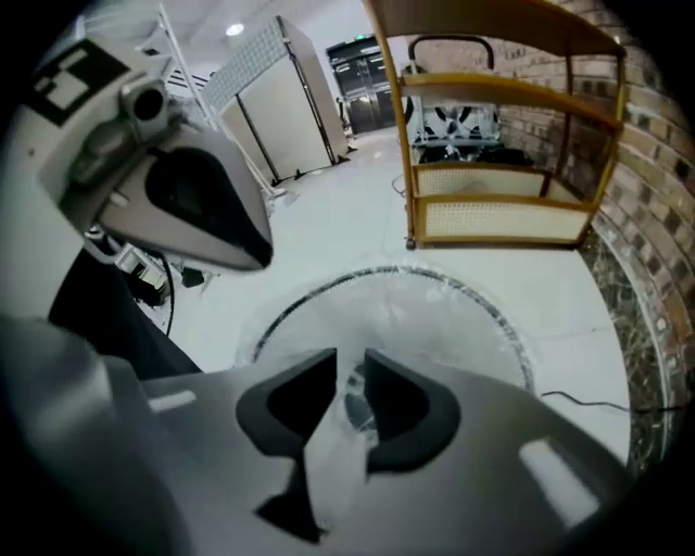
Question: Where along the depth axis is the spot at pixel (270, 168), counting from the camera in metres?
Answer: 1.84

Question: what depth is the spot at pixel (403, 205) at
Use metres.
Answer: 0.72

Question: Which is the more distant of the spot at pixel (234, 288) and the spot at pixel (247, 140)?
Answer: spot at pixel (247, 140)

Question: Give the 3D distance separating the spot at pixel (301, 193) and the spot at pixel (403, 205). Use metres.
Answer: 0.97

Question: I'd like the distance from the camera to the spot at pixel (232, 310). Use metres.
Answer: 0.60

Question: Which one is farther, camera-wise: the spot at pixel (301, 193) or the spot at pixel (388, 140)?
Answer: spot at pixel (388, 140)

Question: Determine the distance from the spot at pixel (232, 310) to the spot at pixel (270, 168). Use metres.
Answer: 2.04

